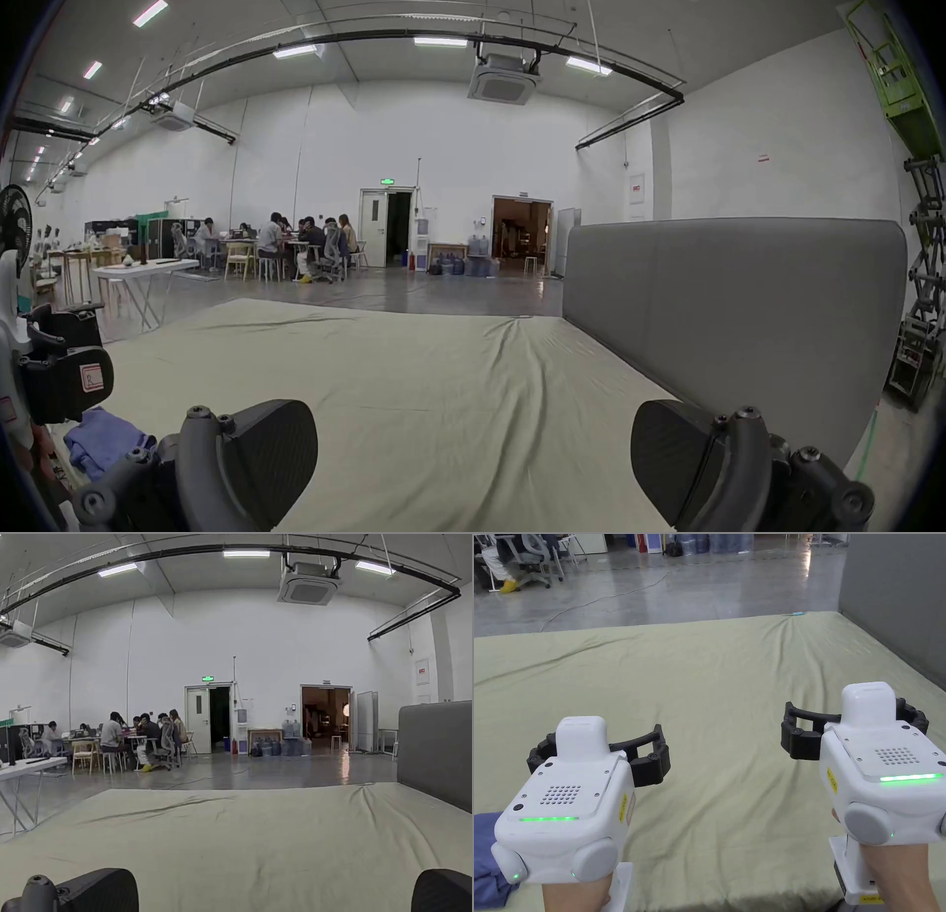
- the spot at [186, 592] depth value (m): 7.12
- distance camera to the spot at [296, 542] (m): 4.35
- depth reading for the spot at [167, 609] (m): 6.76
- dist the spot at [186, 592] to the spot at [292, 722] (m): 5.31
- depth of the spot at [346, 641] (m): 6.90
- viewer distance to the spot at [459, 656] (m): 4.82
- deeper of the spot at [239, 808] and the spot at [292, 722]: spot at [292, 722]
